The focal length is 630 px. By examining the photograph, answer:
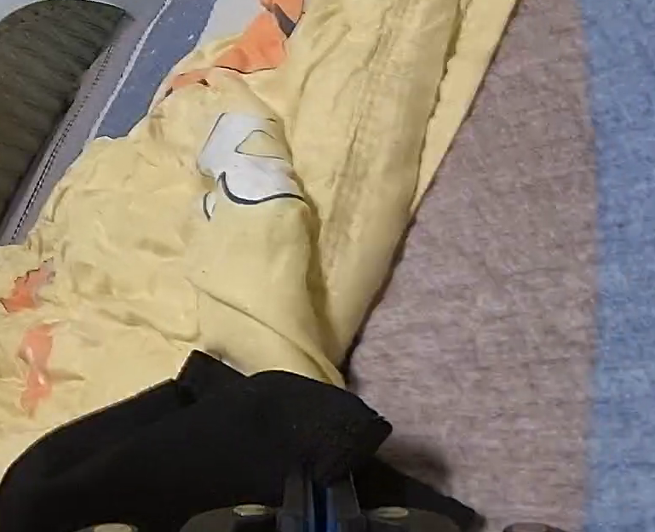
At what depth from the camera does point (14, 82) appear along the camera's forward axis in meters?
1.675

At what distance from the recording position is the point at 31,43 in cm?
172.3

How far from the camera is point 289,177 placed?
0.916 ft

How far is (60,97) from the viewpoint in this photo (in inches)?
69.64

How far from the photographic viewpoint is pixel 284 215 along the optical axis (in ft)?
0.851

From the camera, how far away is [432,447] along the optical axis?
0.659ft

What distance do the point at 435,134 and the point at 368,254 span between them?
0.223ft

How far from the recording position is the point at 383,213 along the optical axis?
26.2 centimetres

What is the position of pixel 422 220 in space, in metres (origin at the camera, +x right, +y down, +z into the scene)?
(0.040, -0.019, 0.266)

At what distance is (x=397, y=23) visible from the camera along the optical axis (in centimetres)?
30.1

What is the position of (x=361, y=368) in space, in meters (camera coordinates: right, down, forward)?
(0.013, 0.040, 0.247)

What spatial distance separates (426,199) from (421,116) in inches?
1.61

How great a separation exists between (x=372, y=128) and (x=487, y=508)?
0.557 feet

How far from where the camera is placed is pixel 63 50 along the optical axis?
1.774 m

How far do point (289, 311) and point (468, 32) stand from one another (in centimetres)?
16.9

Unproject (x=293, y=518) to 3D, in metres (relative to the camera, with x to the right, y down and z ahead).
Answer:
(-0.006, 0.044, 0.104)
